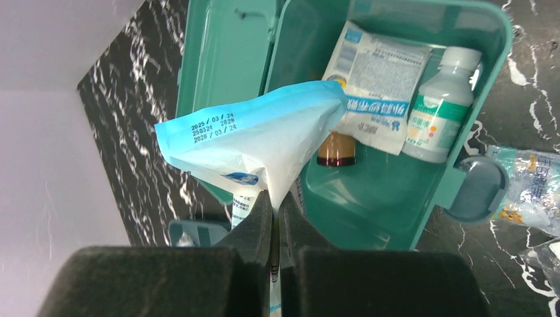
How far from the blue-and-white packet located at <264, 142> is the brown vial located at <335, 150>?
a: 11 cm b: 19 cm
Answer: b
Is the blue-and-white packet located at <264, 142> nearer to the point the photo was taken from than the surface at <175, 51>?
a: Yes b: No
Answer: a
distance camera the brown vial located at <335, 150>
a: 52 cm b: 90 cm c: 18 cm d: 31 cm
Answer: d
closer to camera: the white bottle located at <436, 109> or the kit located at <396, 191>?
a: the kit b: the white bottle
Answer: b
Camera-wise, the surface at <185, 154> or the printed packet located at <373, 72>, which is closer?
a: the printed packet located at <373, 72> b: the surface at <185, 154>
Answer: b
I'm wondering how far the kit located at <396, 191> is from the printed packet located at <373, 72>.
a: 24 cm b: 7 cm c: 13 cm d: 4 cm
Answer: c
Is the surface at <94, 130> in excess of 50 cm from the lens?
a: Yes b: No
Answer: a
